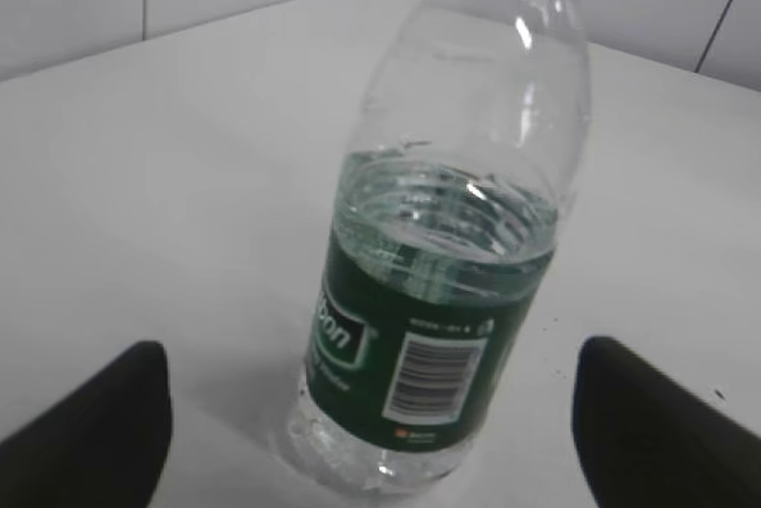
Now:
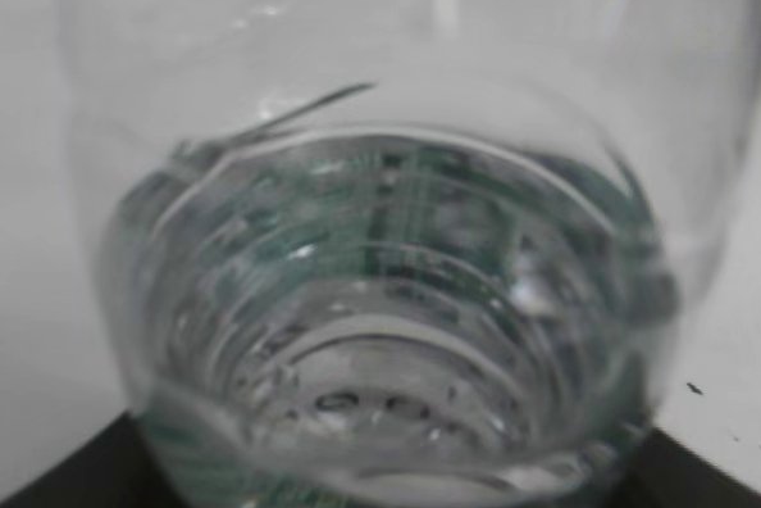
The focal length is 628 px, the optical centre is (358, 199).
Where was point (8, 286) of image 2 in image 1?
[285, 221]
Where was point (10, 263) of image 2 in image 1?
[286, 209]
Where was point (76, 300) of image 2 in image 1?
[322, 239]
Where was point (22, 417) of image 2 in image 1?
[297, 287]
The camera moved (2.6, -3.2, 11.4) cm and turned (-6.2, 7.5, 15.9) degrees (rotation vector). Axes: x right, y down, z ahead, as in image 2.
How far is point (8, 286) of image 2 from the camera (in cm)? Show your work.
Same point in image 1: (285, 221)
Lens distortion: small
Corrected for the turn = (285, 221) rotated by (6.2, -7.5, -15.9) degrees = (200, 185)
Disparity in x = 200 − 8 = 192 px
Pixels from centre = 200 − 358 = -158 px
Depth = (focal length × move right − pixels from centre × move ahead) / disparity = (628 × 2.6 − (-158) × 11.4) / 192 = (1632.8 − (-1801.2)) / 192 = 3434 / 192 = 17.9 cm
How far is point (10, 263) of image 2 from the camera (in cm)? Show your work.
Same point in image 1: (286, 209)
Lens distortion: small
Corrected for the turn = (286, 209) rotated by (6.2, -7.5, -15.9) degrees = (198, 173)
Disparity in x = 198 − 10 = 188 px
Pixels from centre = 198 − 358 = -160 px
Depth = (focal length × move right − pixels from centre × move ahead) / disparity = (628 × 2.6 − (-160) × 11.4) / 188 = (1632.8 − (-1824)) / 188 = 3456.8 / 188 = 18.4 cm
